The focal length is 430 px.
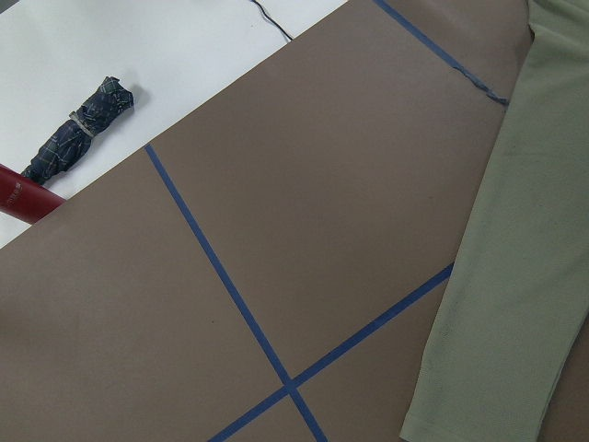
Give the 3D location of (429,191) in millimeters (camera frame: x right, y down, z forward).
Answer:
(159, -38, 508)

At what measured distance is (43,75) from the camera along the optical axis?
88.2cm

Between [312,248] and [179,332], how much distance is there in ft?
0.624

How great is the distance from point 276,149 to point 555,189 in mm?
337

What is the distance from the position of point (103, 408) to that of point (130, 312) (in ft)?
0.373

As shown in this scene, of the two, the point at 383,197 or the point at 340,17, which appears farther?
the point at 340,17

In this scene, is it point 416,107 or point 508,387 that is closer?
point 508,387

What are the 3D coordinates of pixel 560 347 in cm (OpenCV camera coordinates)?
(26.1, 12.2, 41.9)

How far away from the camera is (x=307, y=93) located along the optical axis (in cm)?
59.8

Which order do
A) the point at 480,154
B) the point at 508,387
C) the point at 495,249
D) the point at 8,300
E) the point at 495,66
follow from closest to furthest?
the point at 508,387 → the point at 495,249 → the point at 480,154 → the point at 495,66 → the point at 8,300

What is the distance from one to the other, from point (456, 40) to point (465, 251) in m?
0.294

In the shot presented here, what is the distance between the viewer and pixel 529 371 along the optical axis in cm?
41.8

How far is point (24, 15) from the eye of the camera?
3.181 ft

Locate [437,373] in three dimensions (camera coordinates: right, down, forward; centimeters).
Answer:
(14.5, 15.3, 43.6)

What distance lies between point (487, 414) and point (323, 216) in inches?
10.67

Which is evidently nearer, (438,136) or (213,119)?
(438,136)

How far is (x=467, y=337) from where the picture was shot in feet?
1.451

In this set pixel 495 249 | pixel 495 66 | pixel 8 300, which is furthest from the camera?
pixel 8 300

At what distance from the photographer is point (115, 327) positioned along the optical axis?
54.0 centimetres

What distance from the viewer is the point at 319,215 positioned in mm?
530

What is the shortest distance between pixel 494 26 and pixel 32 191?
699 millimetres

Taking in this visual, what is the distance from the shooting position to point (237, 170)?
0.580 m

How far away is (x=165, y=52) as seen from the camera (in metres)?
0.828
